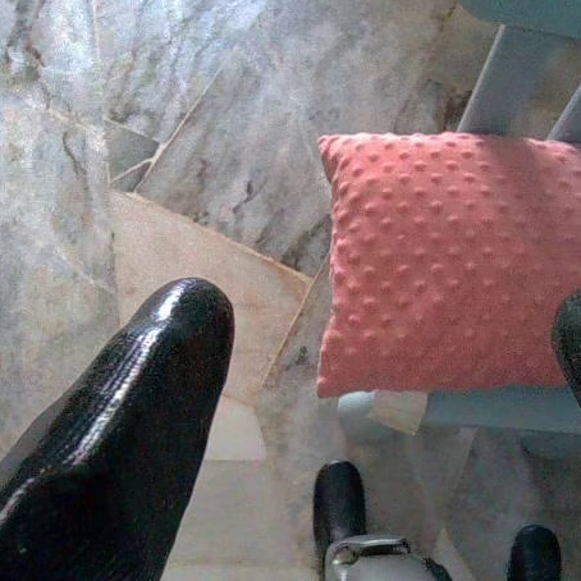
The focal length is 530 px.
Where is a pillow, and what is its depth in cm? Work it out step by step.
Location: (466, 234)
Endpoints: (541, 141), (544, 385)
Span in pixels = √((544 - 541)² + (385 - 141)²) = 244 px
Actual span ≈ 21.6 cm
Depth = focal length × actual span / span in pixels = 530 × 21.6 / 244 = 46.9 cm
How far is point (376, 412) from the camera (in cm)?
45.1
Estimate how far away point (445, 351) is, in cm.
42.1
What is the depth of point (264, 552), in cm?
65.5
